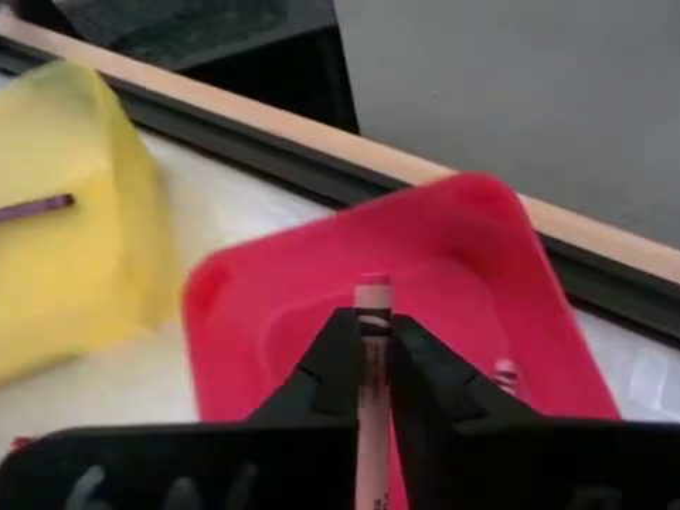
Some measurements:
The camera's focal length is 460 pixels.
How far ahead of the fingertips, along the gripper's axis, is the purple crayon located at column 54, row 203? Approximately 0.163 m.
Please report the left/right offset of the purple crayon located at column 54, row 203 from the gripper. 0.170 m to the left.
